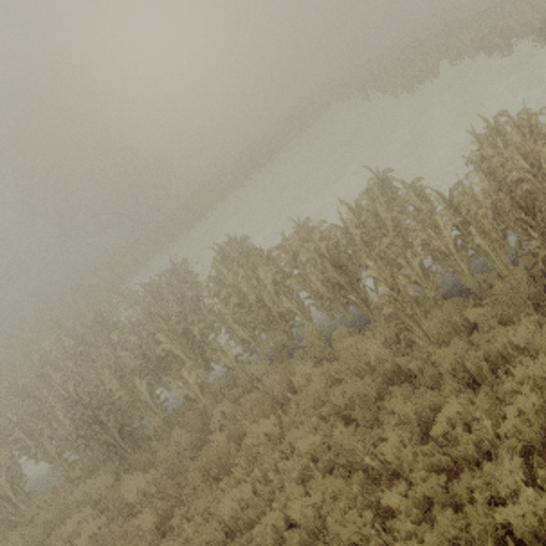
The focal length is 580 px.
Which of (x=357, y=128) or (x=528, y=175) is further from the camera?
(x=357, y=128)

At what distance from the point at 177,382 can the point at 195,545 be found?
3976 millimetres

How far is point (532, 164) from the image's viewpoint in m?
8.55

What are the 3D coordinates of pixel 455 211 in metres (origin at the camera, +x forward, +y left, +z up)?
(10.40, -3.43, 1.17)

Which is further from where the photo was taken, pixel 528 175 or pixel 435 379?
pixel 528 175

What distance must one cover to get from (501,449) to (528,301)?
245cm

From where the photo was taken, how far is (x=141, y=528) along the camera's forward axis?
9.96 meters

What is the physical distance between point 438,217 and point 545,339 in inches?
126

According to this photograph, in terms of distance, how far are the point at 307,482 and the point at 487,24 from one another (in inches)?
906

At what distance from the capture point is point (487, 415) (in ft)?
22.3

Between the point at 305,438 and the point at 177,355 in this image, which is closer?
the point at 305,438

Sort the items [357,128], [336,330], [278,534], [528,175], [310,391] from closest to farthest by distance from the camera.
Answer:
[278,534] → [528,175] → [310,391] → [336,330] → [357,128]

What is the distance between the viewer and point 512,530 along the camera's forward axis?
5892 mm

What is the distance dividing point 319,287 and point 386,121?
65.4ft

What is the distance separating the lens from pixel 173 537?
9.76 m

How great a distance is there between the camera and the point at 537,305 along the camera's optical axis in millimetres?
8273

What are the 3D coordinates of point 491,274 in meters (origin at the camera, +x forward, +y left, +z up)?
(8.74, -3.43, -0.01)

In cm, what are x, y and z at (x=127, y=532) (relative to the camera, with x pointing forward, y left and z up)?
(1089, 236, -427)

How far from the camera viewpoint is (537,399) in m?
6.38

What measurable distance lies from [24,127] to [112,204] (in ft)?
34.1

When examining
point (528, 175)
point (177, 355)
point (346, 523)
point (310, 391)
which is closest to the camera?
point (346, 523)

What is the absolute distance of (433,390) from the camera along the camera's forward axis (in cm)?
849
